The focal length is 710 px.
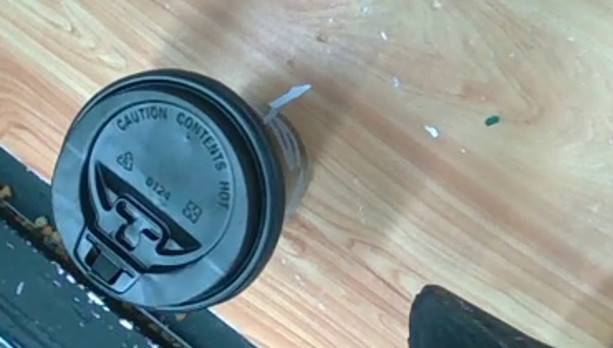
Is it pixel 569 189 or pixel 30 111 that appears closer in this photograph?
pixel 569 189

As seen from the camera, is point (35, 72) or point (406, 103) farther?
point (35, 72)

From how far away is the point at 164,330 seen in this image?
1.295ft

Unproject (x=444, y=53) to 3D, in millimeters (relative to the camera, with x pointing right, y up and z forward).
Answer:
(58, 51, 314)

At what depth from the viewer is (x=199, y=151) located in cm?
24.2

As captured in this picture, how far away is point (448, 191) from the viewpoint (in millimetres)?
321

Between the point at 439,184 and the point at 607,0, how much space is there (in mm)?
97

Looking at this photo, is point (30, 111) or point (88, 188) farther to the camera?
point (30, 111)

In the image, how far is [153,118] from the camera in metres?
0.245

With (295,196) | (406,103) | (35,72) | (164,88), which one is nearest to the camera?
(164,88)

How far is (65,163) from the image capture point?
253 mm

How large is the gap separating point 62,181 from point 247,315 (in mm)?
138

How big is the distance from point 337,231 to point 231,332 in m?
0.091

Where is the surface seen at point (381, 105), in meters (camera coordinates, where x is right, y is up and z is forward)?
(0.032, 0.030, 0.324)

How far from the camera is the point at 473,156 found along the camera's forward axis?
0.317 metres

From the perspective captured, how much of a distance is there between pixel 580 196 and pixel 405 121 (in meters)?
0.078

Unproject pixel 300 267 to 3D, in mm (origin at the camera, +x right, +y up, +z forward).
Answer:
(-4, -45, 345)

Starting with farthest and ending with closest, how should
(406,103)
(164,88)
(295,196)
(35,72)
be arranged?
(35,72) > (406,103) > (295,196) > (164,88)

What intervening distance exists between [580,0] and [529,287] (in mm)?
119

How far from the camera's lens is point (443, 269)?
12.84 inches

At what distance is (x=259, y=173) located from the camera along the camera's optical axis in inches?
9.48

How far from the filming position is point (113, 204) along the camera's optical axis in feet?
0.836

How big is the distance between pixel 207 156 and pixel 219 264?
0.122ft
